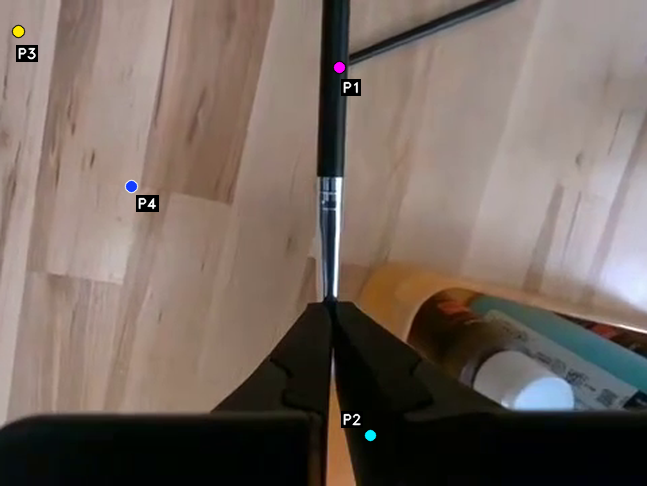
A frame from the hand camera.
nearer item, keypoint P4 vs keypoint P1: Keypoint P1
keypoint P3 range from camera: 7 inches
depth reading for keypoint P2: 3 inches
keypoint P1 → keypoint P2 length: 3 inches
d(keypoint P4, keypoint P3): 3 inches
